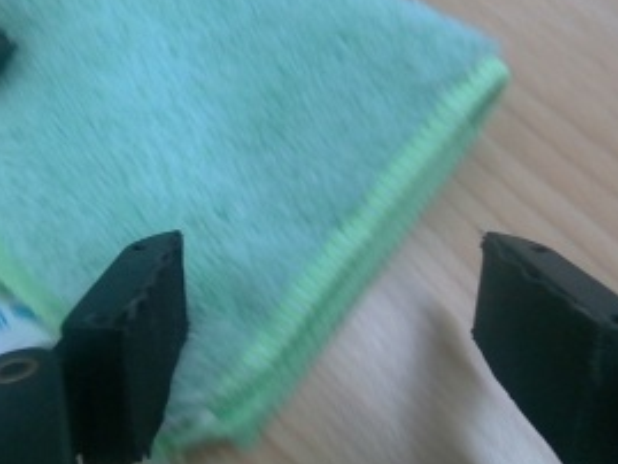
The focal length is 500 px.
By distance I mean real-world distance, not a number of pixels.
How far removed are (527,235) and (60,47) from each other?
138 millimetres

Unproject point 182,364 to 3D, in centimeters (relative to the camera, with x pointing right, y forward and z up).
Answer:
(-2.4, 9.3, -2.5)

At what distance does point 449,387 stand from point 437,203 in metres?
0.05

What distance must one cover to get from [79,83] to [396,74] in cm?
8.7

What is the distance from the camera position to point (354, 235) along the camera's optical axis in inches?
4.67

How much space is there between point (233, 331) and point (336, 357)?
0.03m

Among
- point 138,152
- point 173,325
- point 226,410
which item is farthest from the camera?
point 138,152

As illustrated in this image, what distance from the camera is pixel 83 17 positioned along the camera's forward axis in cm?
14.2

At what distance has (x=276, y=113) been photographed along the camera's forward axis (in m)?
0.14

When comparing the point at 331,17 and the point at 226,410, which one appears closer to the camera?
the point at 226,410

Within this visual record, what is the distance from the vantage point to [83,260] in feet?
0.40

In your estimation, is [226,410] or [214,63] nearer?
[226,410]

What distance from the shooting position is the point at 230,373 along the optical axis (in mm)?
102

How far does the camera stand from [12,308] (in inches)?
4.53

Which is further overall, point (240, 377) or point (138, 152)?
point (138, 152)

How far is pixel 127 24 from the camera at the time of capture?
0.14 metres

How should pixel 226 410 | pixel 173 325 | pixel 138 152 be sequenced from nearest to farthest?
pixel 173 325 < pixel 226 410 < pixel 138 152

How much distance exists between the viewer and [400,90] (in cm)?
13.4

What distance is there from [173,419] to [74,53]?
0.342ft

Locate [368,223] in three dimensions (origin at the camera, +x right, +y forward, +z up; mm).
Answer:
(14, 119, 2)

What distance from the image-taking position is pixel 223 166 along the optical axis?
13.1 cm

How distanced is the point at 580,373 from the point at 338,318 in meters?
0.06

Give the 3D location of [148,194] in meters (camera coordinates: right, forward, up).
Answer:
(-0.042, 0.128, 0.010)
